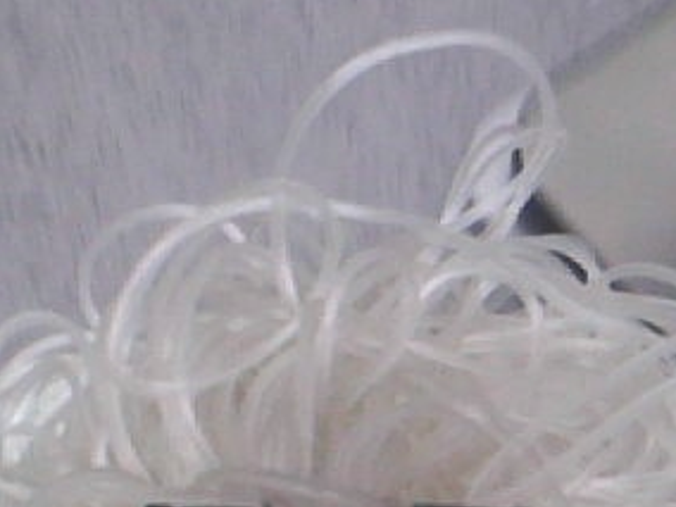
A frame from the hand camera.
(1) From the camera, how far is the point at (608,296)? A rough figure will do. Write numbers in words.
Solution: Fifteen centimetres.
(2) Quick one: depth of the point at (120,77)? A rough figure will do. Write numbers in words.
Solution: Thirty-four centimetres.
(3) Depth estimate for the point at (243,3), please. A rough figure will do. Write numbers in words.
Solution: Thirty-five centimetres.
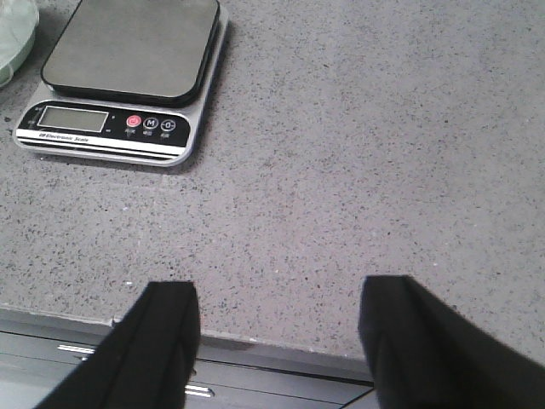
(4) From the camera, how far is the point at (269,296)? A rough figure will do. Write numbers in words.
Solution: Thirty centimetres.
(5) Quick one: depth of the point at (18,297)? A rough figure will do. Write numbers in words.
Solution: Twenty-nine centimetres.
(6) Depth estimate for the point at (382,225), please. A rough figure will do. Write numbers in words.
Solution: Thirty-three centimetres.
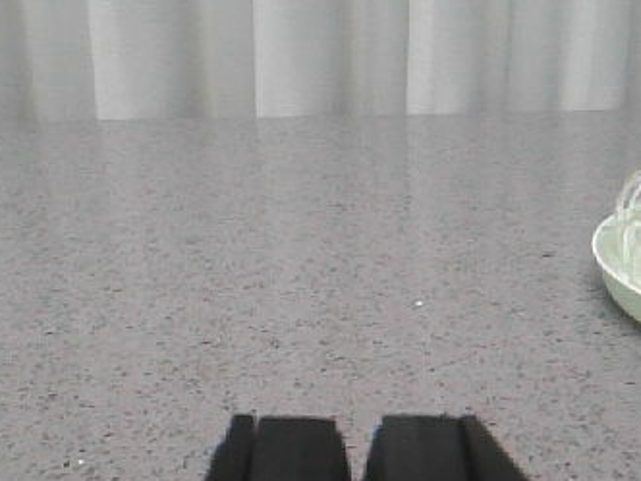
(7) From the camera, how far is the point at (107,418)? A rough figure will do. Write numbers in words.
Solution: Thirty-three centimetres.
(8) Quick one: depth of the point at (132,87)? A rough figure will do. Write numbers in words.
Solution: Eighty centimetres.
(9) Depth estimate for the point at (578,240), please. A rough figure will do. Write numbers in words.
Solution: Forty-eight centimetres.
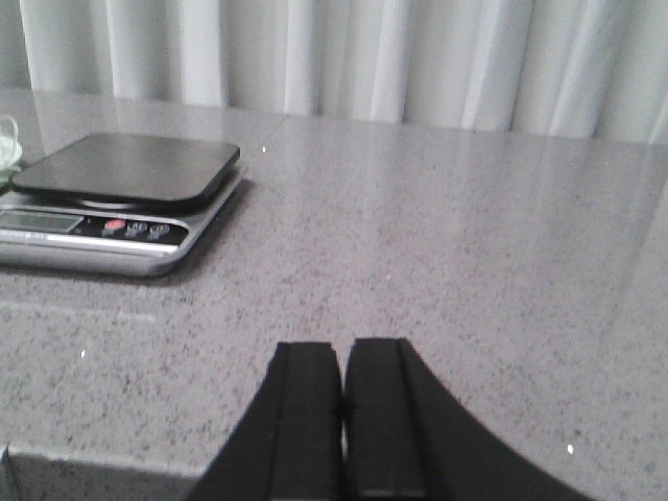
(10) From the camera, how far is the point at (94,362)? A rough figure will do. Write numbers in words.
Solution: Twenty-five centimetres.
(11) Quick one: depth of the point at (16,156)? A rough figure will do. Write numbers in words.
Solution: Forty-four centimetres.
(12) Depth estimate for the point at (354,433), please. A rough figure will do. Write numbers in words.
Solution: Eight centimetres.
